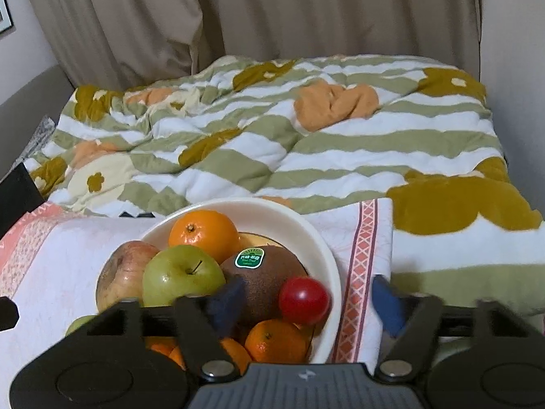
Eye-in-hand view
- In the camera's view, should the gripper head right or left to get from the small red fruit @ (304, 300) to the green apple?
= left
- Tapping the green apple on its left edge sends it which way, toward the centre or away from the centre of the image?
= toward the centre
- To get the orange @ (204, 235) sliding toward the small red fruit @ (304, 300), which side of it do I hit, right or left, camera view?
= left
